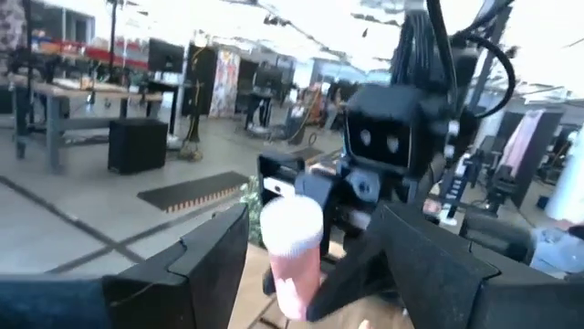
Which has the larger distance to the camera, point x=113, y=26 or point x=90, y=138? Farther: point x=113, y=26
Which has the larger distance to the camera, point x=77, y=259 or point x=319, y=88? Farther: point x=319, y=88
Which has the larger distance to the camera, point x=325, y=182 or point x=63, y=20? Farther: point x=63, y=20
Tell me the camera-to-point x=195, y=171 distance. About 3.7m from the camera.
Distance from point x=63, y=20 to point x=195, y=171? The distance is about 2.7m.
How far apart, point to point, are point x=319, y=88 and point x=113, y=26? They're about 3.4m apart.
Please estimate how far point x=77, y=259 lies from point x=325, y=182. Approximately 2.2m.
